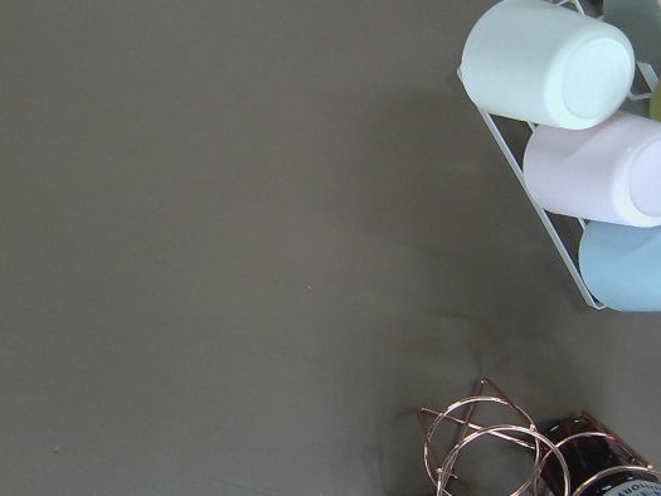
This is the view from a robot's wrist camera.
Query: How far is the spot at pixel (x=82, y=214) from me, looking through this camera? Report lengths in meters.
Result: About 0.484 meters
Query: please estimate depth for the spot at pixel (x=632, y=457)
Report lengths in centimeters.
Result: About 42.4 centimeters
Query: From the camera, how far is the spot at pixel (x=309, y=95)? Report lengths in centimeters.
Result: About 47.9 centimeters
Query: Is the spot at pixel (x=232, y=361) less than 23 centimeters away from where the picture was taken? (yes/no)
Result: No
